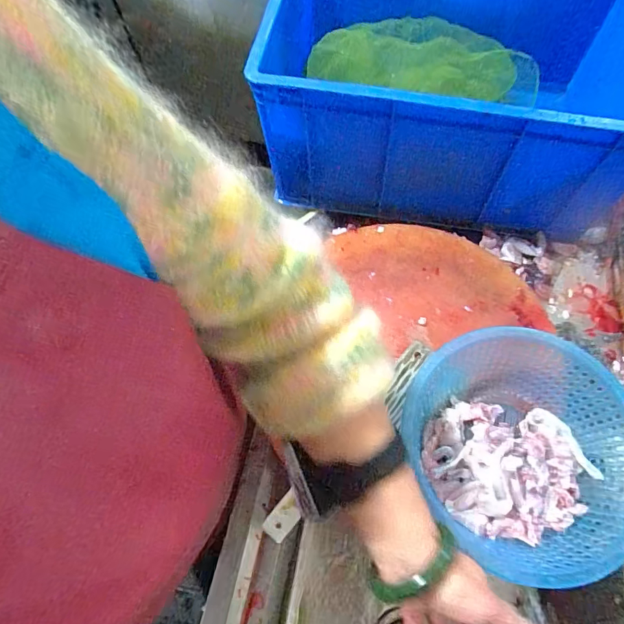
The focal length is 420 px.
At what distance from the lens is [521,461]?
44.9cm

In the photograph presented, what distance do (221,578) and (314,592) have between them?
0.822ft

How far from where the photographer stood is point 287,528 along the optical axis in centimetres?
44.3

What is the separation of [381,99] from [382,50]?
0.140 meters

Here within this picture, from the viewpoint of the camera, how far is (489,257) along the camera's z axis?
1.971ft

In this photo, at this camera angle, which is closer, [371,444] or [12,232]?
[12,232]

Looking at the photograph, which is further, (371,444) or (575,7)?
(575,7)

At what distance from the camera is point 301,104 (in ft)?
1.705

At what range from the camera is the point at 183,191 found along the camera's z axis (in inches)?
8.08

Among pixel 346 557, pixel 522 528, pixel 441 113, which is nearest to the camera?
pixel 522 528

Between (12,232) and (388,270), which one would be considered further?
(388,270)

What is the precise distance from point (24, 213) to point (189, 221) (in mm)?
74

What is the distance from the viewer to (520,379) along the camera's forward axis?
0.496 meters

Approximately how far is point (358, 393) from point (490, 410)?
0.286 metres

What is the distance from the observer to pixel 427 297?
0.581m

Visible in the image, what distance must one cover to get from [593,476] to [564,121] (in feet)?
1.299

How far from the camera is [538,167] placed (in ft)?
1.725

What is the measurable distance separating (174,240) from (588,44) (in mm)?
805

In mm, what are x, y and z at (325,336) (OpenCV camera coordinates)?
(10, 17, 274)

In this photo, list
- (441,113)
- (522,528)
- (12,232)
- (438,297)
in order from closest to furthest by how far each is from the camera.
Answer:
(12,232), (522,528), (441,113), (438,297)

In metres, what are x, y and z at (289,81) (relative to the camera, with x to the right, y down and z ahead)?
(-0.022, -0.263, 0.490)

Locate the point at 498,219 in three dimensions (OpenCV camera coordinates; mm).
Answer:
(289, -141, 621)

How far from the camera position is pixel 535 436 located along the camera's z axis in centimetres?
45.9
